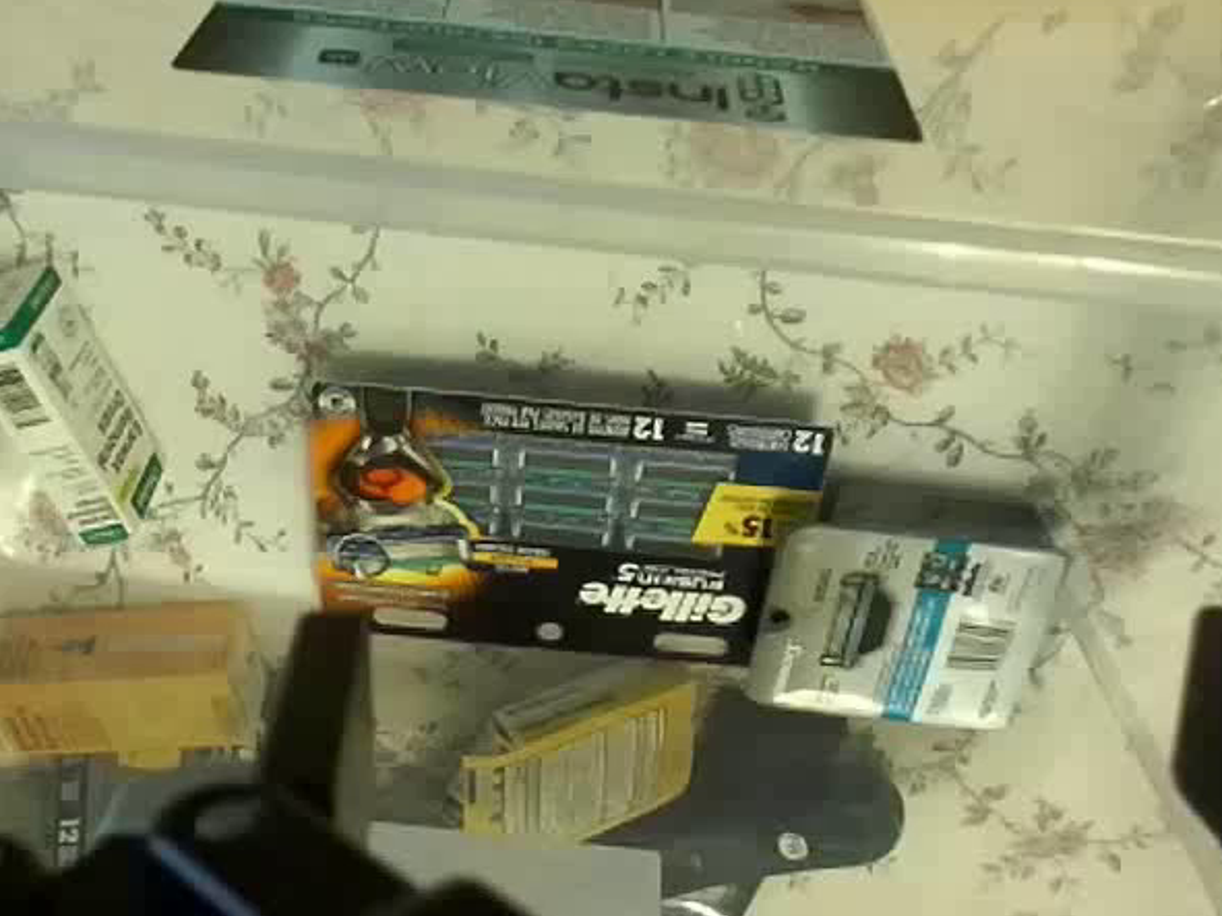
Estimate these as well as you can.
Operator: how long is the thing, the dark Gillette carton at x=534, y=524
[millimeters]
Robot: 181
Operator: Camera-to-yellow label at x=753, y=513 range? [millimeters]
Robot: 584
